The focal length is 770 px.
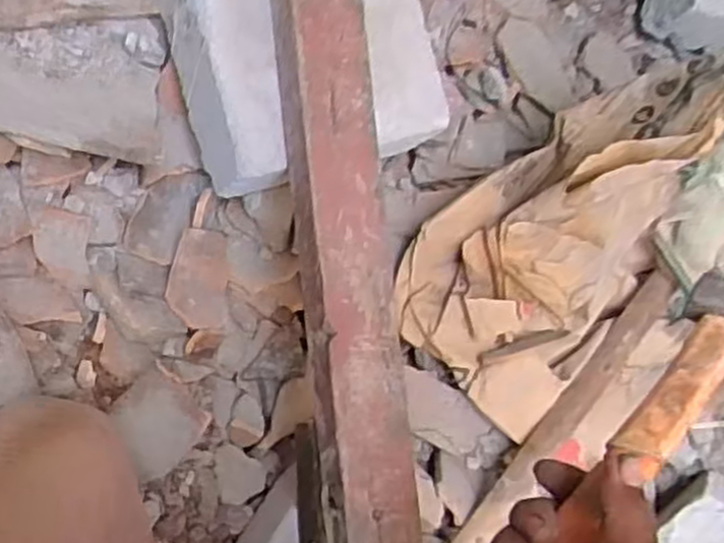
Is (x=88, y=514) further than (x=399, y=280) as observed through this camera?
No

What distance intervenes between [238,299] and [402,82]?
22.6cm

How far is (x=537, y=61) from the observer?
3.089ft

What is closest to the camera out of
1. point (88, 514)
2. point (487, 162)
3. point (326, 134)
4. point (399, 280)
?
point (88, 514)

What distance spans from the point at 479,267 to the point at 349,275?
0.745ft

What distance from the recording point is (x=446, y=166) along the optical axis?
84.5cm

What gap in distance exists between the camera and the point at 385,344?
1.928 ft

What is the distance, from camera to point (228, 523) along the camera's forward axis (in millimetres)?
677

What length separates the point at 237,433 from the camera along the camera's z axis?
27.52 inches

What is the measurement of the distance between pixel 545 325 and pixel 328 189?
1.080ft

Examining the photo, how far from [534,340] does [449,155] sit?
20.3 centimetres

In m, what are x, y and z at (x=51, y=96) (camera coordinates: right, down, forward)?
(-0.248, -0.141, 0.607)

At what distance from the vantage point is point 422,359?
0.804 metres

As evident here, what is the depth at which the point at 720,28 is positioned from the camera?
97.2 cm

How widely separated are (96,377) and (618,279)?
0.549 meters

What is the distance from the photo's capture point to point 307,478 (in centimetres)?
60.6

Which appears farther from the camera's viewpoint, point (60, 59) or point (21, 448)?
point (60, 59)

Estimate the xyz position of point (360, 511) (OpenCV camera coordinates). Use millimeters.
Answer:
(-1, 174, 556)

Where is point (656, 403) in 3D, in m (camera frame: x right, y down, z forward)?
(0.149, 0.073, 0.452)

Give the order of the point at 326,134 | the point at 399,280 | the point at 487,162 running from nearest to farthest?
the point at 326,134
the point at 399,280
the point at 487,162

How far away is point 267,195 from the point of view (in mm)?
712

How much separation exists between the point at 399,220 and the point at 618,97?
21.1cm
